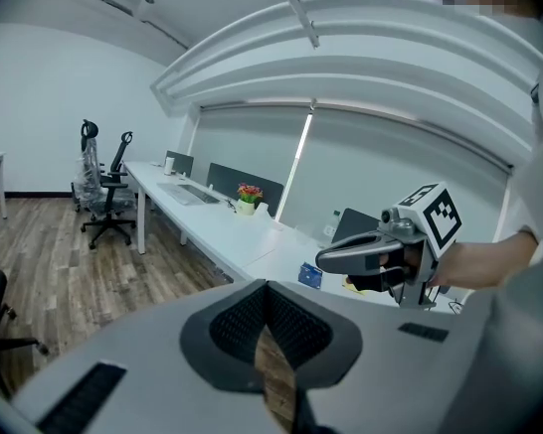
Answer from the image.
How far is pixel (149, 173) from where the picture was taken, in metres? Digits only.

1.2

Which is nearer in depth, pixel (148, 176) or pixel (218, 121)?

pixel (148, 176)

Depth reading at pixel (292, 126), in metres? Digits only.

1.2

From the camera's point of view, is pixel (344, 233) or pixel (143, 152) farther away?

pixel (143, 152)

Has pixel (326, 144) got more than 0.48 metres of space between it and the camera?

Yes

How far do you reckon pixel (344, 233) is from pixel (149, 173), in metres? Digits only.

1.8

